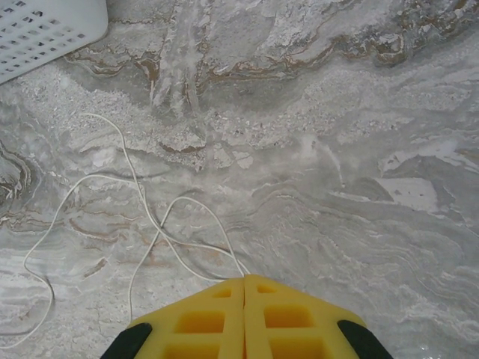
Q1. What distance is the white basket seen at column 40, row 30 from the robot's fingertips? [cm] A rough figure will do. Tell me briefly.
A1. Around 26 centimeters, I'd say.

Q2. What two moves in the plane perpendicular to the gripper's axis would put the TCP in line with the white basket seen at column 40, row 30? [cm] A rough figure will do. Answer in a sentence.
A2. Move the gripper 16 centimeters to the left and 8 centimeters up.

